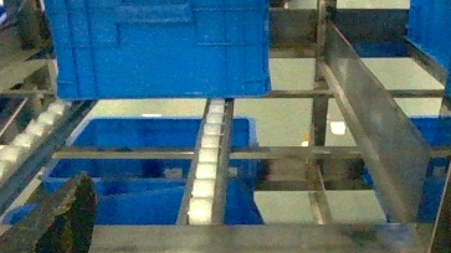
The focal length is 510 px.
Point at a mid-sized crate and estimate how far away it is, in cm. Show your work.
Position in the image: (159, 30)
Opposite edges: (52, 34), (270, 31)
Apparent span = √((270 - 52)² + (34 - 31)²) = 218 px
Physical span ≈ 30.4 cm
Depth = focal length × physical span / apparent span = 510 × 30.4 / 218 = 71.1 cm
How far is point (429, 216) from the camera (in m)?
0.438
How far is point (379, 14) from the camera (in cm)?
110.8
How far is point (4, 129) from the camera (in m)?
1.220
